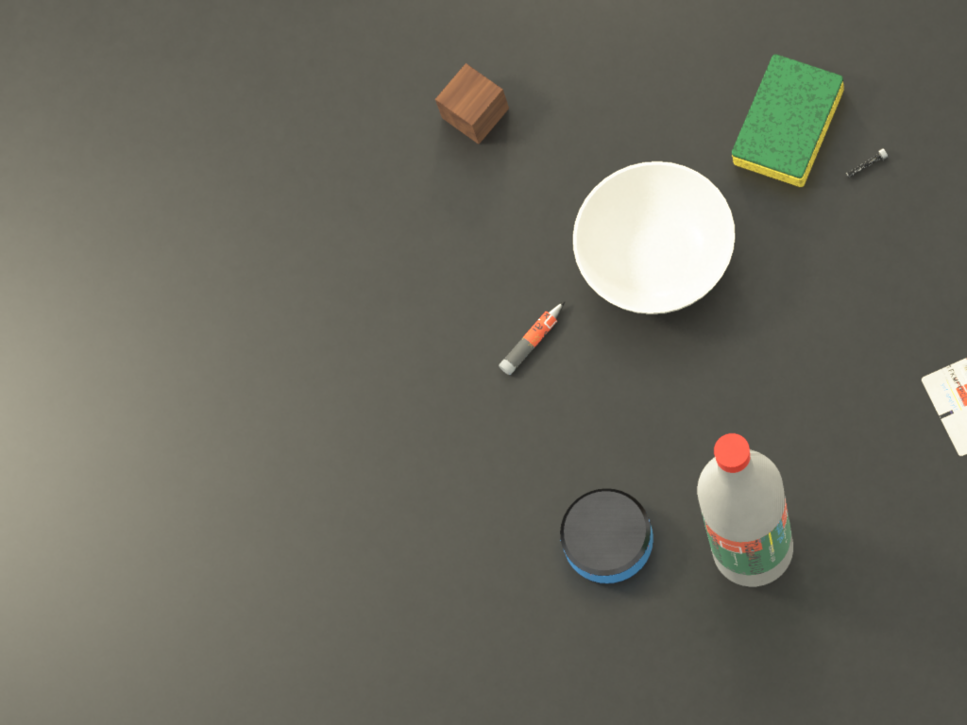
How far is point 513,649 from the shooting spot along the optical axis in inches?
125.80

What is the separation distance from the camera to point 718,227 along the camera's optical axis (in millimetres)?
3279

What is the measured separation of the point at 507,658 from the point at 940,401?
474 mm

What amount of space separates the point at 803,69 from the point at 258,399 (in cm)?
61.9

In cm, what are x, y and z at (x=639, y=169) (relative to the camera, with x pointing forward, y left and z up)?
(328.4, -15.0, 18.6)

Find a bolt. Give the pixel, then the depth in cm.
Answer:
(867,163), 329.9 cm

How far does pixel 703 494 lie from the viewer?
301.4 centimetres

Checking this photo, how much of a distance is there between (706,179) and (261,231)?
0.448 metres

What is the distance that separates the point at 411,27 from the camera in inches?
134.68

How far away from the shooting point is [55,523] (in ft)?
10.821

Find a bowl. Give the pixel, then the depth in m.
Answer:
[653, 237], 3.308 m

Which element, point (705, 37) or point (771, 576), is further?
point (705, 37)

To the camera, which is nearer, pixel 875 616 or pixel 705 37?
pixel 875 616

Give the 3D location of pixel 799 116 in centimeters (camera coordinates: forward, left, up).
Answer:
(330.3, -30.6, 23.8)

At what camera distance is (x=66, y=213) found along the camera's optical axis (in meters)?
3.405

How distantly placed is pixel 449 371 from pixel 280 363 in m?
0.166

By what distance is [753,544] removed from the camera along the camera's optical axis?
3.053m

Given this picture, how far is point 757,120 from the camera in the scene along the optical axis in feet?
10.850
